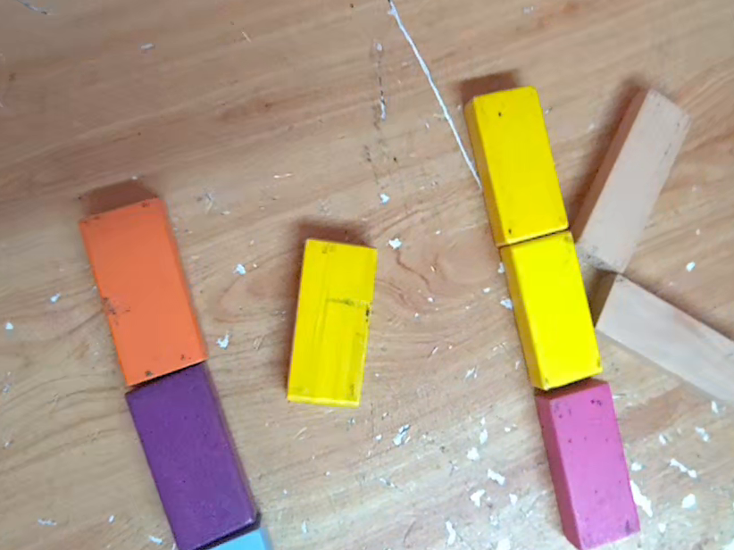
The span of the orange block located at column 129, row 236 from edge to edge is 0.030 m.
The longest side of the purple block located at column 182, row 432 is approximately 0.060 m.
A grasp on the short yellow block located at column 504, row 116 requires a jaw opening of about 0.033 m.
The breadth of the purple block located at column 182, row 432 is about 0.030 m.
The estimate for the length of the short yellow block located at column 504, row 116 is 0.059 m.
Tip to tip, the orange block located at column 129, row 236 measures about 0.060 m.
